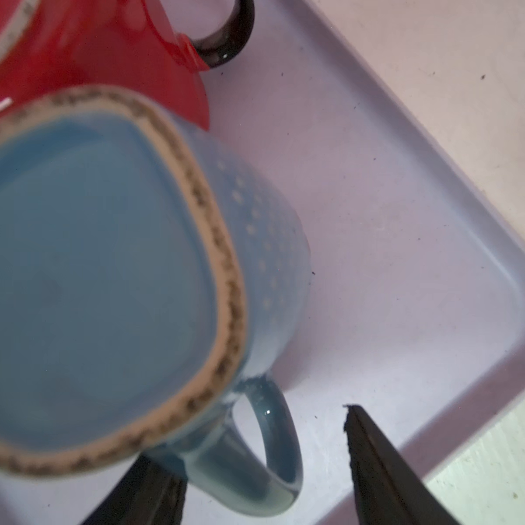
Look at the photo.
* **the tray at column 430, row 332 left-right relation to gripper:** right
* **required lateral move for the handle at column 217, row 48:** left
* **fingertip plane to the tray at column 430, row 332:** 46 mm
